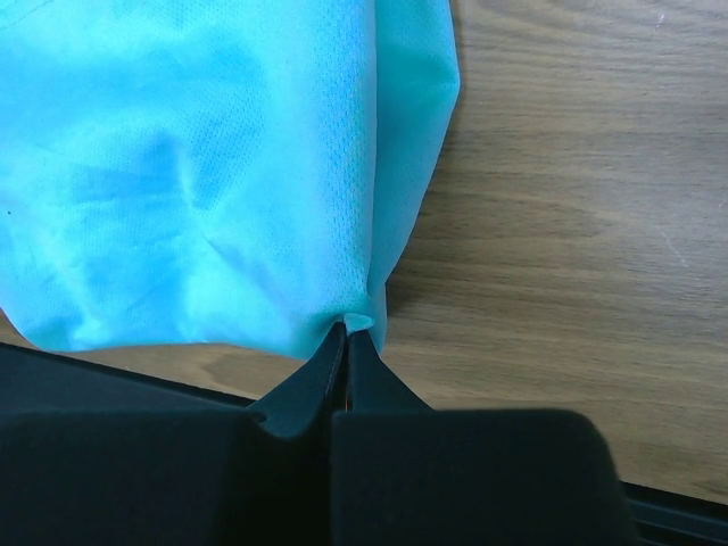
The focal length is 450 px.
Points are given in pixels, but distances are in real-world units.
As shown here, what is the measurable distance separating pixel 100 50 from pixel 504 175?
160 mm

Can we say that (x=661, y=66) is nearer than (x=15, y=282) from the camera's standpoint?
Yes

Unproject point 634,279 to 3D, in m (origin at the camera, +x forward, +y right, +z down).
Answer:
(0.160, 0.096, 0.001)

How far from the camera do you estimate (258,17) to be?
14.6 centimetres

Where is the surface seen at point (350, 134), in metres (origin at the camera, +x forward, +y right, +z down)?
(0.130, -0.005, -0.041)

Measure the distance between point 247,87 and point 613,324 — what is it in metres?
0.159

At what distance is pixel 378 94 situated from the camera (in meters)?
0.144

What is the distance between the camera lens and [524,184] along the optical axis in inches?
6.32

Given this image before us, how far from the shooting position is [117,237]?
0.195m

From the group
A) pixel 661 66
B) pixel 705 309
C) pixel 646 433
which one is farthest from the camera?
pixel 646 433

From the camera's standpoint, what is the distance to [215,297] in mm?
193

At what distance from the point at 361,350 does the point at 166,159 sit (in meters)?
0.114

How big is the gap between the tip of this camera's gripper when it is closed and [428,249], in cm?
5.4

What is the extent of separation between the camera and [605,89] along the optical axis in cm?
14.2

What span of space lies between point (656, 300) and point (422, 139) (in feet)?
0.337

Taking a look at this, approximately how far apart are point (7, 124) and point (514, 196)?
0.693 feet

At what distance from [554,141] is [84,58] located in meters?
0.179

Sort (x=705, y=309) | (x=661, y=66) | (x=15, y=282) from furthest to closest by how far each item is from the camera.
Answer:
(x=15, y=282), (x=705, y=309), (x=661, y=66)

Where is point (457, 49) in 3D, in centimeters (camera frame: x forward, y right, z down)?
(15.2, 3.1, -7.7)

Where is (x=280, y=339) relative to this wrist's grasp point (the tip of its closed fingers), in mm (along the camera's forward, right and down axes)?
(20, -27, 5)

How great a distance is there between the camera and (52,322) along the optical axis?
0.737ft

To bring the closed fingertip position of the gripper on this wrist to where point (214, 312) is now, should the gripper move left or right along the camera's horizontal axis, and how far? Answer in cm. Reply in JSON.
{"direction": "left", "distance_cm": 6.1}

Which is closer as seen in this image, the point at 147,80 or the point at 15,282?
the point at 147,80

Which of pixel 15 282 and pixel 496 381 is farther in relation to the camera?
pixel 15 282

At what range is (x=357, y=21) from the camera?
0.418 ft

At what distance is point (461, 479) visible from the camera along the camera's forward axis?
0.030 meters

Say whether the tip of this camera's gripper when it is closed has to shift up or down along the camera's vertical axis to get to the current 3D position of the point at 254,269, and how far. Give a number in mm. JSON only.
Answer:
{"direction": "up", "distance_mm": 22}
